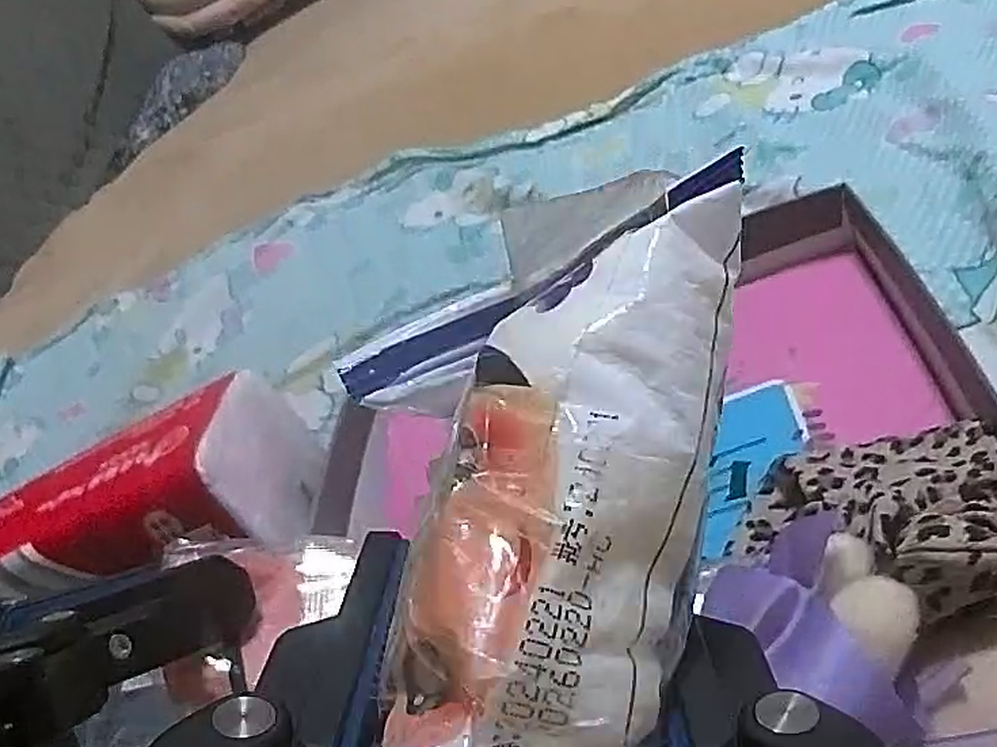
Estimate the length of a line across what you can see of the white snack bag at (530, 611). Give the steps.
Real size ~ 3.0 cm
Edges: (405, 586), (679, 642)
Apparent size = sqrt((679 - 405)**2 + (642 - 586)**2) = 280 px
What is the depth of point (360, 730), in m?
0.080
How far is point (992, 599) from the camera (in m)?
0.142
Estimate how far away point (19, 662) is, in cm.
10.5
